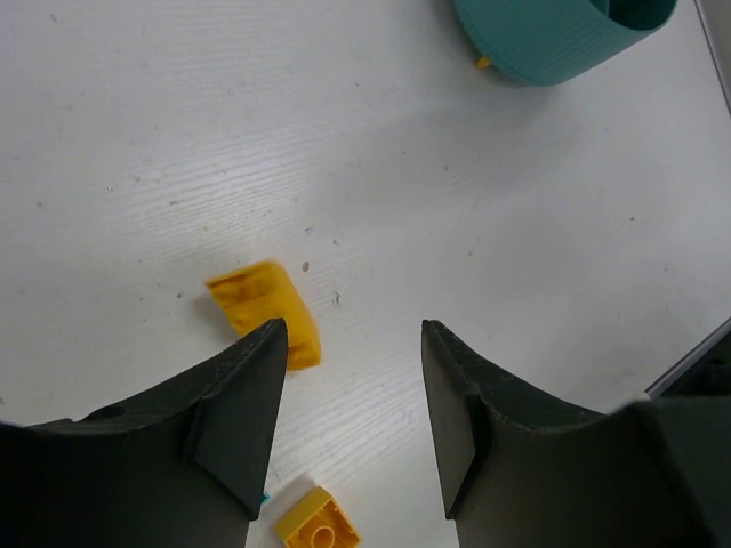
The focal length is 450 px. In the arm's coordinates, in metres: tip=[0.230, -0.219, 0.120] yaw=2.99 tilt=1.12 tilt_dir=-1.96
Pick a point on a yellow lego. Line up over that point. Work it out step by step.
Yellow lego: pixel (255, 293)
Where the gripper would land: (269, 341)
Offset right in the picture ≈ -0.014 m
Offset up in the picture ≈ 0.022 m
Picture right, in the arm's axes = (cos(yaw), sin(yaw)) = (cos(2.99), sin(2.99)) = (-0.989, 0.151)
Picture up, in the arm's axes = (-sin(yaw), cos(yaw)) = (-0.151, -0.989)
Move = offset right × picture right + offset up × picture up = -0.014 × (-0.989, 0.151) + 0.022 × (-0.151, -0.989) = (0.011, -0.024) m
Target = tip + move = (0.230, -0.219) + (0.011, -0.024) = (0.241, -0.243) m
Distance to move = √(0.011² + (-0.024)²) = 0.026 m
Lined up to begin with (within 0.02 m)? 0.026 ≥ 0.02, so no
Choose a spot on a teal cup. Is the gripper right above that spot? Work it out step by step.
Teal cup: pixel (541, 42)
Where the gripper would land: (269, 341)
Offset right in the picture ≈ 0.160 m
Offset up in the picture ≈ 0.197 m
Picture right, in the arm's axes = (cos(yaw), sin(yaw)) = (cos(2.99), sin(2.99)) = (-0.989, 0.151)
Picture up, in the arm's axes = (-sin(yaw), cos(yaw)) = (-0.151, -0.989)
Move = offset right × picture right + offset up × picture up = 0.160 × (-0.989, 0.151) + 0.197 × (-0.151, -0.989) = (-0.188, -0.171) m
Target = tip + move = (0.230, -0.219) + (-0.188, -0.171) = (0.042, -0.390) m
Distance to move = √((-0.188)² + (-0.171)²) = 0.254 m
Lined up (within 0.02 m)? 0.254 ≥ 0.02, so no
